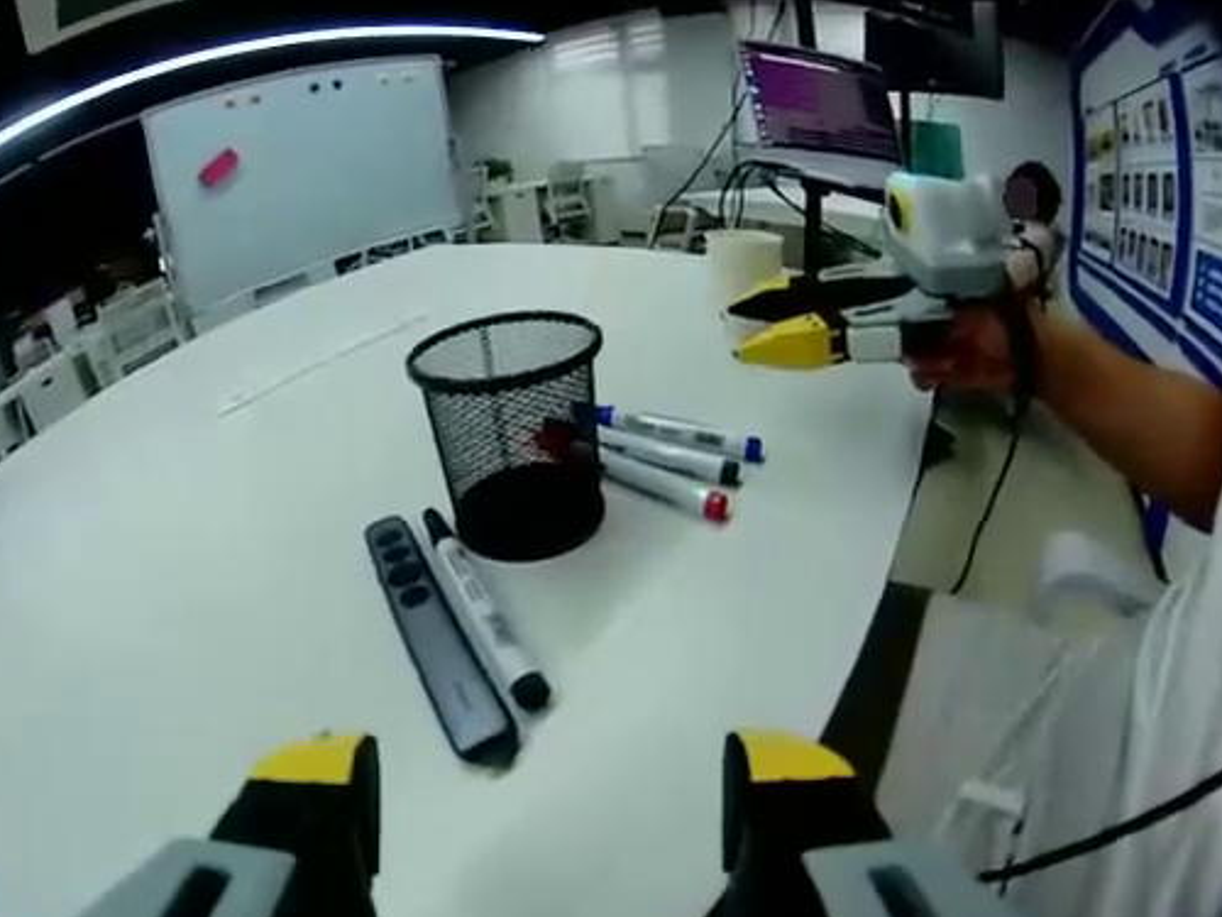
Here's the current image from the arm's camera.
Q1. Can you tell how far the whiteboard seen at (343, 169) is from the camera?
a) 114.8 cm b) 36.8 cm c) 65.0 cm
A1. a

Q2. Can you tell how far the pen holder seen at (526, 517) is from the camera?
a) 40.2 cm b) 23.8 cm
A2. b

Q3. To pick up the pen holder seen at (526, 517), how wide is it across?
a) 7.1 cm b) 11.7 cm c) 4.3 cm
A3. a

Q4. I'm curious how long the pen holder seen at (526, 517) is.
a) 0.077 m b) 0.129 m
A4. b

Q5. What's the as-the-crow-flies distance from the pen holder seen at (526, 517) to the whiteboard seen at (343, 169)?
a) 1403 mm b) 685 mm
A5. a

